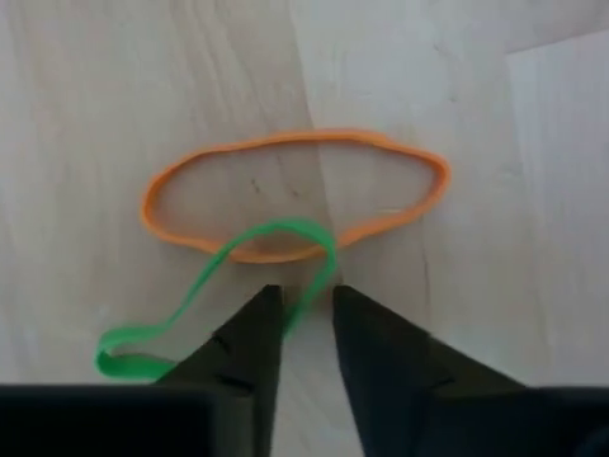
The depth of point (164, 132) is four inches.
The depth of point (444, 173) is four inches.
From the lens, point (336, 174) is about four inches away.
Measured from the camera, point (527, 323) is four inches away.
Point (496, 243) sits four inches from the camera.
In this image, the depth of point (50, 197) is roughly four inches.
